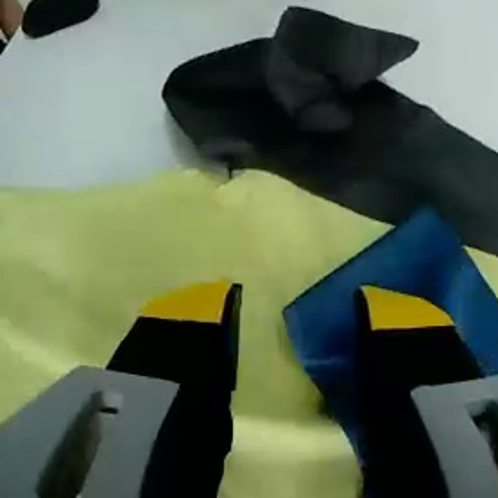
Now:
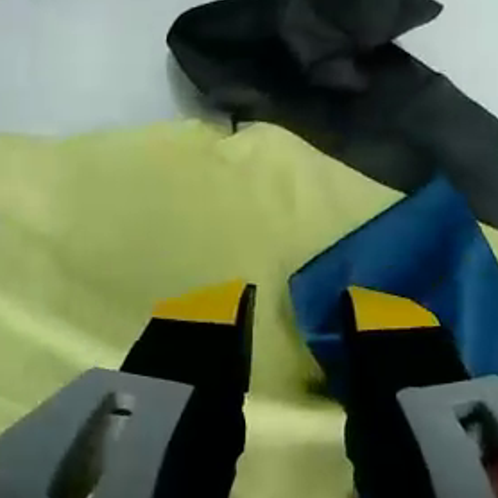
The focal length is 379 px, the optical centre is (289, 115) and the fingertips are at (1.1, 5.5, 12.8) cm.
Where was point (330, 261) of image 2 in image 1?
[322, 292]
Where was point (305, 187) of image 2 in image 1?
[296, 227]
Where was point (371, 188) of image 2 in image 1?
[359, 223]
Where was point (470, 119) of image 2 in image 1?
[455, 147]
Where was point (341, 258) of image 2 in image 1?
[333, 289]
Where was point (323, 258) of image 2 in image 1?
[315, 290]
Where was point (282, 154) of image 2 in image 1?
[273, 198]
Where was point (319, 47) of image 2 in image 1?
[302, 94]
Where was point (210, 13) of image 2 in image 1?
[202, 66]
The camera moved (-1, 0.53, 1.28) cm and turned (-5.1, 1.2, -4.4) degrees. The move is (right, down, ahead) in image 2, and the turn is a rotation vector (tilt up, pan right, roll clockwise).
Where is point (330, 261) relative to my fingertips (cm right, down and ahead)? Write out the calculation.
Match in image 1: (322, 292)
Lens distortion: large, but it has little effect on this depth
Corrected for the turn = (322, 292) rotated by (5.1, -1.2, 4.4) degrees = (301, 254)
Shift in x = 301 - 330 = -29 px
Pixels from centre = 301 - 289 = 12 px
Depth = (focal length * move right - pixels from centre * move ahead) / shift = (379 * (-1) - 12 * 1.28) / (-29) = (-379 - 15.36) / (-29) = -394.36 / (-29) = 13.6 cm
Right of the camera: about 1.6 cm
Down from the camera: about 5.6 cm
From the fingertips = (right, down, depth) - fingertips = (1.6, 5.6, 13.6) - (1.1, 5.5, 12.8) = (0.5, 0.1, 0.8) cm
Would the fingertips close on that exact spot? maybe
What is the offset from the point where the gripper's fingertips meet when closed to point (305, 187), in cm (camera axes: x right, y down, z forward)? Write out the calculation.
Match in image 1: (296, 227)
Lens distortion: small
Corrected for the turn = (296, 227) rotated by (5.1, -1.2, 4.4) degrees = (281, 191)
Shift in x = 281 - 305 = -24 px
Pixels from centre = 281 - 289 = -8 px
Depth = (focal length * move right - pixels from centre * move ahead) / shift = (379 * (-1) - (-8) * 1.28) / (-24) = (-379 - (-10.24)) / (-24) = -368.76 / (-24) = 15.4 cm
Right of the camera = (x - centre x) * depth / focal length = (305 - 289) * 15.4 / 379 = 0.7 cm
Down from the camera = (y - centre y) * depth / focal length = (187 - 115) * 15.4 / 379 = 2.9 cm
From the fingertips = (right, down, depth) - fingertips = (0.7, 2.9, 15.4) - (1.1, 5.5, 12.8) = (-0.4, -2.6, 2.6) cm
Would the fingertips close on that exact spot? no
